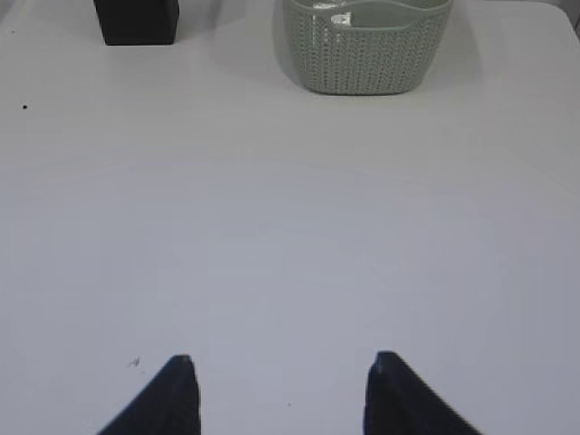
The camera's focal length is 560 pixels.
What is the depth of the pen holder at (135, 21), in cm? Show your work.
True span ≈ 7.9 cm
Opposite edges: (99, 22), (177, 22)
Span in the image = 177 − 99 = 78 px
Depth = focal length × true span / span in the image = 560 × 7.9 / 78 = 56.7 cm
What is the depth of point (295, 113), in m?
0.53
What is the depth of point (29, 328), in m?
0.39
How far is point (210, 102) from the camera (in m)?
0.54
